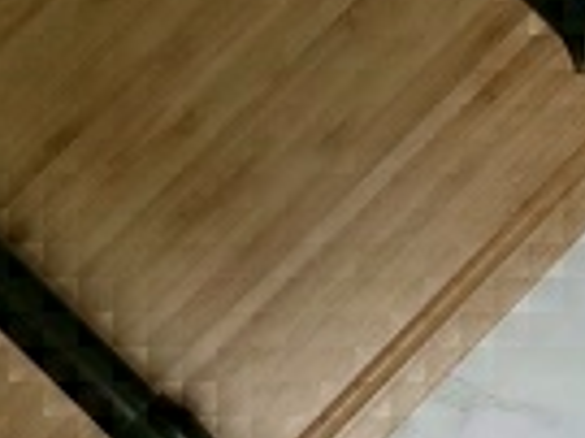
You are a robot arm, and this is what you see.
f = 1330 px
### Give the 3D distance separating the cutting board at (244,71) and the point at (344,379).
~4.9 inches

### Tell me the distance between the camera and the cutting board at (244,71).
~20.5 inches

### Checking: how far is the point at (396,214) from the point at (582,192)?
~2.9 inches

### What's the distance from my viewpoint to the point at (153,179)?
~20.3 inches

